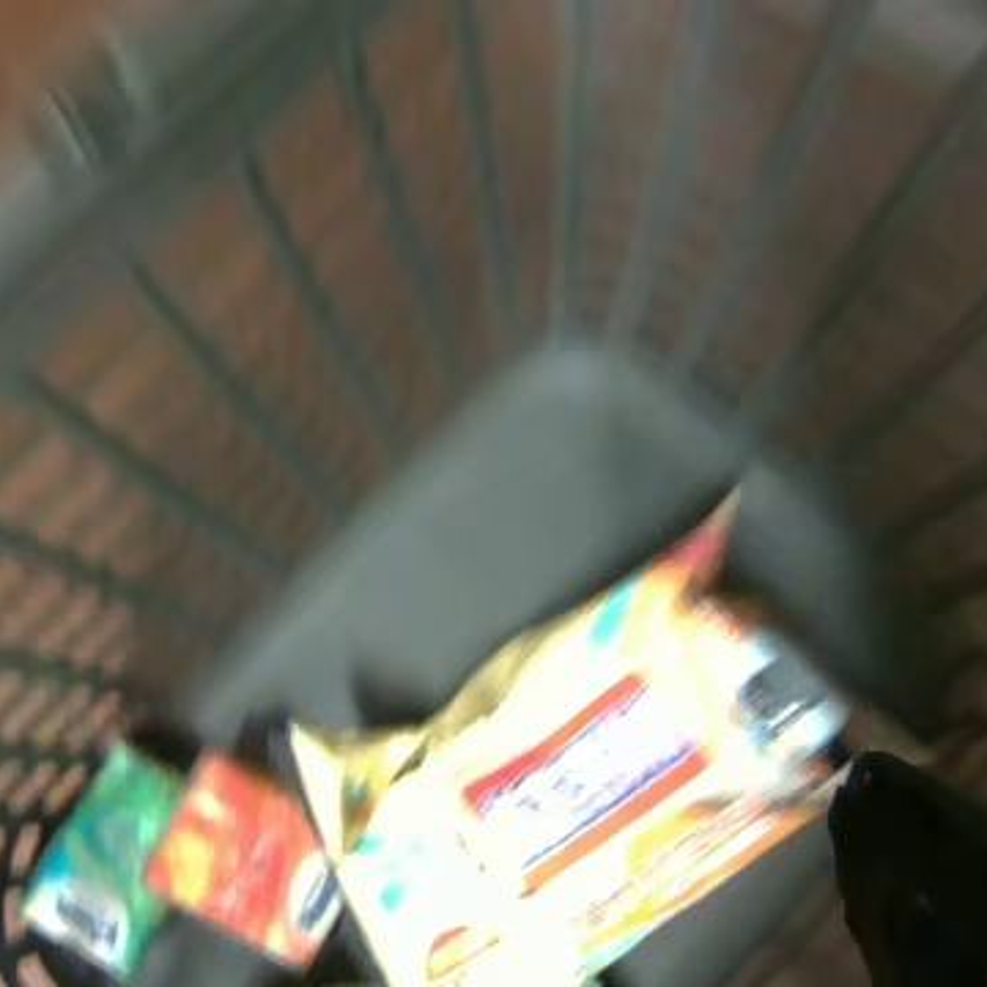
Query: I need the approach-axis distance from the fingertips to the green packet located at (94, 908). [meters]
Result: 0.161 meters
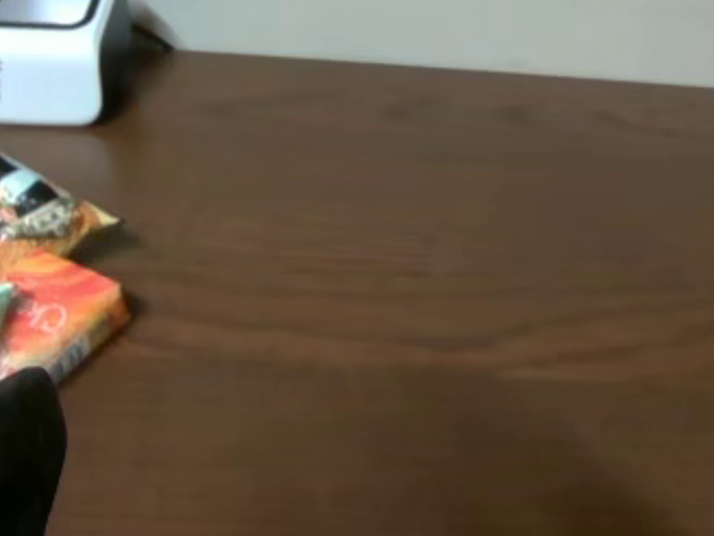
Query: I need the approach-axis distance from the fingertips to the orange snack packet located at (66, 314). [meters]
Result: 0.169 meters
